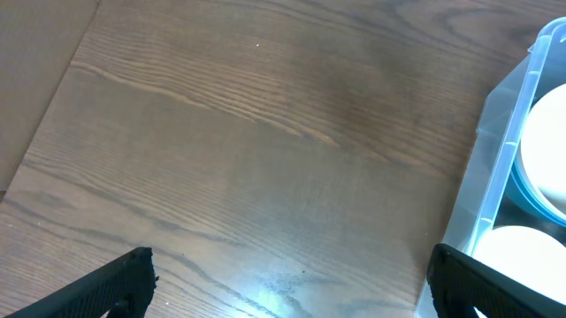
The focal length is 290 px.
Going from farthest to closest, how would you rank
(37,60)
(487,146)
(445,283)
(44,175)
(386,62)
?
1. (37,60)
2. (44,175)
3. (386,62)
4. (487,146)
5. (445,283)

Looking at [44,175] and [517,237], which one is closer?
[517,237]

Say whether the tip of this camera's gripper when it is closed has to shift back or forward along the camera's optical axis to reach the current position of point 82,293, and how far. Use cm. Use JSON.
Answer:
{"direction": "back", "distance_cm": 3.0}

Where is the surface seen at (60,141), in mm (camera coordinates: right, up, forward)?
(-391, 31, 495)

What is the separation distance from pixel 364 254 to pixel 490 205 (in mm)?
182

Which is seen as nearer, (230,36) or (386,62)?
(386,62)

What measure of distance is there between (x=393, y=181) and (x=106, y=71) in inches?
20.58

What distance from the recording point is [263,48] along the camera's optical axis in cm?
48.3

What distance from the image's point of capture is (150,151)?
470mm

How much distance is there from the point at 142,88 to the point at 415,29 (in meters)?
0.465

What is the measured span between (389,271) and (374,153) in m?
0.167

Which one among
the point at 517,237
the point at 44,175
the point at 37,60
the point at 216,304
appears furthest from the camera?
the point at 37,60

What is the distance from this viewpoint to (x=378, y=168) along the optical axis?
0.422 metres

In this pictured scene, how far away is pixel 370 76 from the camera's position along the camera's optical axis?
0.451 m

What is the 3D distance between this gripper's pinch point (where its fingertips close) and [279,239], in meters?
0.334

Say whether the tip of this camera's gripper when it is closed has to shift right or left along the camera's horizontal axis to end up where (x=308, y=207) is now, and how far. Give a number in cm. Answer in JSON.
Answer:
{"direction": "right", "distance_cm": 3.5}

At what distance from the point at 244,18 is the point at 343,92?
0.725 ft

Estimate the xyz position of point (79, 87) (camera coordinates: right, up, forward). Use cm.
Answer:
(-37.1, 12.9, 51.2)

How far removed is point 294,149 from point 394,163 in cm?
15.0

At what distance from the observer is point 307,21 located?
1.585 ft

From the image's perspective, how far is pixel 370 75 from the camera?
1.479 feet

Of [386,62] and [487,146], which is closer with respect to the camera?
[487,146]

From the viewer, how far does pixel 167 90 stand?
1.604ft

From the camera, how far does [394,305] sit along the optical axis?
0.383m

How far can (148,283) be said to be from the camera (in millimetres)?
93

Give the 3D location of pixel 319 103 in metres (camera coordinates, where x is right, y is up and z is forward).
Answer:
(0.055, 0.087, 0.452)

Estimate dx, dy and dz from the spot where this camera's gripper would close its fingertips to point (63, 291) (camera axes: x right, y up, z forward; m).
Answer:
(-0.050, 0.003, -0.030)
